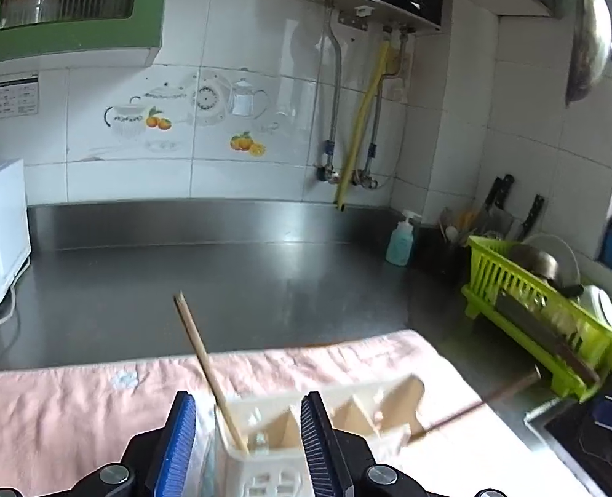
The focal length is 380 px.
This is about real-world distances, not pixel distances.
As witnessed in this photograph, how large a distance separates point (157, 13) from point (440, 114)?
0.82 m

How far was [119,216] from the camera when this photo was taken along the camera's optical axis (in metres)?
0.90

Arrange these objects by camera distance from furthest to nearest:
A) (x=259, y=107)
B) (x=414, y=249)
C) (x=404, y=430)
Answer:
(x=414, y=249) > (x=259, y=107) > (x=404, y=430)

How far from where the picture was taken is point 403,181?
47.24 inches

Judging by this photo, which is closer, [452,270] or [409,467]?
[409,467]

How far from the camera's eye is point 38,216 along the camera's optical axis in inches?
31.43

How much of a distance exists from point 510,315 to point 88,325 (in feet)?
2.75

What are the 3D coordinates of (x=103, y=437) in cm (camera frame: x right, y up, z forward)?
(-22.6, -21.1, 34.6)

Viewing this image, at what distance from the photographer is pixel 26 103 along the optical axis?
700mm

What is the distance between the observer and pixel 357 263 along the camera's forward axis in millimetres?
1064

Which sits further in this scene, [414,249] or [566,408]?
[414,249]

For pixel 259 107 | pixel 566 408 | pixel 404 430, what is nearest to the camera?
pixel 404 430

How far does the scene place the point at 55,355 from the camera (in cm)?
46.6

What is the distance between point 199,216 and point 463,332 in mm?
725

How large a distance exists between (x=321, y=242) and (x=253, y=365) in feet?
2.28

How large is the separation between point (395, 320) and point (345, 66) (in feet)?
2.40

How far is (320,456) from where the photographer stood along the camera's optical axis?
0.09 meters

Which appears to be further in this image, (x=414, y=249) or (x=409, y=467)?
(x=414, y=249)

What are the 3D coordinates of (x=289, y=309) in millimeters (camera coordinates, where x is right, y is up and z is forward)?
(-32, -119, 744)

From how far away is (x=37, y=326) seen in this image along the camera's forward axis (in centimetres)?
52.3

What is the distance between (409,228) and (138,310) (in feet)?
2.57

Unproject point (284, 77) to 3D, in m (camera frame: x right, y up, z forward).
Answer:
(-0.044, 0.473, 0.974)

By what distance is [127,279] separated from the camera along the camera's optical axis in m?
0.74
